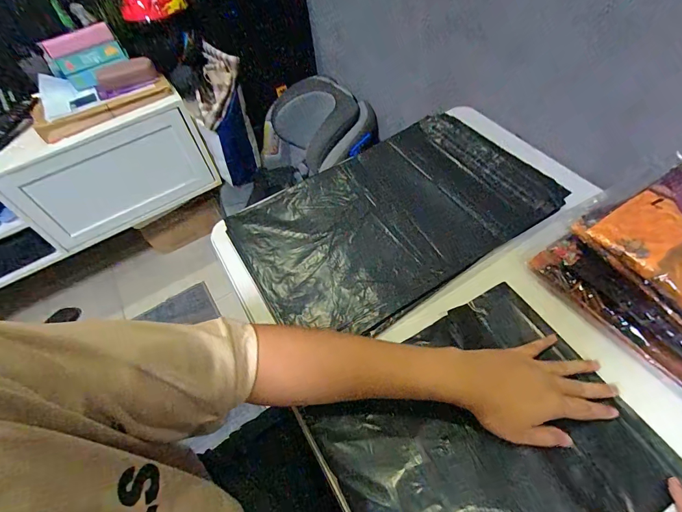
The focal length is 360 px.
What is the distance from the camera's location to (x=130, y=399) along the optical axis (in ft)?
0.91

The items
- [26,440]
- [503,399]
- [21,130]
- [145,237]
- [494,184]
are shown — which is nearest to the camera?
[26,440]

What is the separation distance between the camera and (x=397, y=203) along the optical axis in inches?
24.16

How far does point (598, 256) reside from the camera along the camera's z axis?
0.44 m

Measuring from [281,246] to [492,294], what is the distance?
32.6 cm

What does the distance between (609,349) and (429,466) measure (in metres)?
0.28

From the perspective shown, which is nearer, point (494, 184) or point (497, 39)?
point (494, 184)

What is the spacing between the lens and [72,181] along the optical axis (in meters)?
1.14

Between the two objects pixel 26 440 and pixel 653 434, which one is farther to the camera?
pixel 653 434

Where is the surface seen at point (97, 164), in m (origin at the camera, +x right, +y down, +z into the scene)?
(-0.778, -0.292, 1.162)

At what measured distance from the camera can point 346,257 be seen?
0.56 metres

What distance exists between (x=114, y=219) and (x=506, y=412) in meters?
1.34

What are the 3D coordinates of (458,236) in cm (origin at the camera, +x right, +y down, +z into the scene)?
(18.5, -3.0, 57.2)

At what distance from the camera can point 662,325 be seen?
1.330 ft

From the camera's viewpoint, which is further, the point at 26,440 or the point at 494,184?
the point at 494,184

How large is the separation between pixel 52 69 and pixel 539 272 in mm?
1492

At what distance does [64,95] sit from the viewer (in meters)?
1.18

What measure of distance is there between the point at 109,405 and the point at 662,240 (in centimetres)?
55.5

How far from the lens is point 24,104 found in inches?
45.78

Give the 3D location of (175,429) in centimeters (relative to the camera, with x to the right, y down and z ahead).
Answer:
(-14.8, 15.5, 32.5)

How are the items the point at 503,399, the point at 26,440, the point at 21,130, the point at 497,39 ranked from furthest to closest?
1. the point at 21,130
2. the point at 497,39
3. the point at 503,399
4. the point at 26,440

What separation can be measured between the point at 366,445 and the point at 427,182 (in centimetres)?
43.0

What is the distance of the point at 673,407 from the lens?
1.364ft
